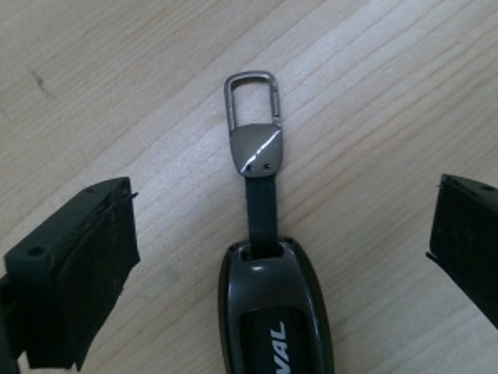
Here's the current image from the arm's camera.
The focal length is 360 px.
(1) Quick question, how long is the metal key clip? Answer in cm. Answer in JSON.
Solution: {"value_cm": 4.3}
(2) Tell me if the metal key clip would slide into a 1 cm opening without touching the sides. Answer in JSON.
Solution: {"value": false}
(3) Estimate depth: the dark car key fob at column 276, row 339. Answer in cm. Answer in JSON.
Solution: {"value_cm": 12.8}
